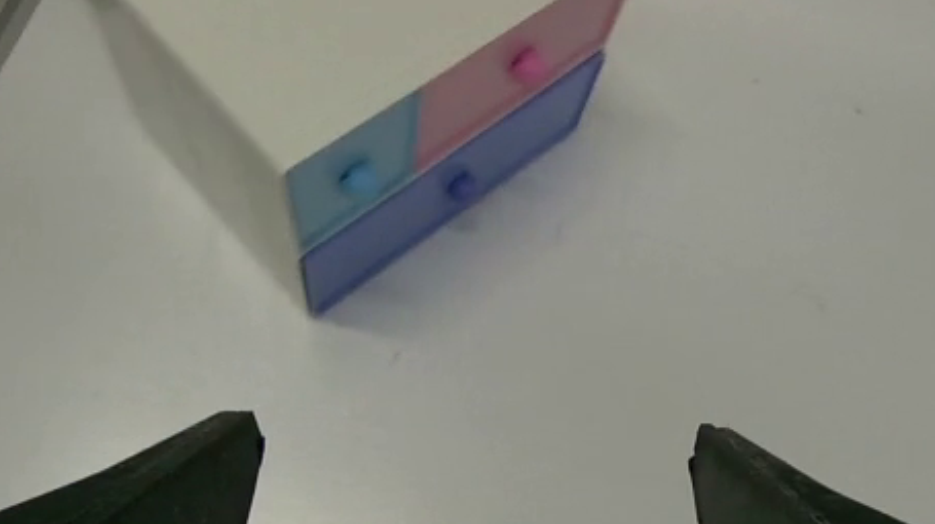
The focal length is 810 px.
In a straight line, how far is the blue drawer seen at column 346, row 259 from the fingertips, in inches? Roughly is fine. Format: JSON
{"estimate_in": 12}

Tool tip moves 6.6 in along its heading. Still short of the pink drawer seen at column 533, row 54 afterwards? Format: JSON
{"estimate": true}

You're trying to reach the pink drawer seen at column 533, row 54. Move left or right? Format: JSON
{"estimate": "right"}

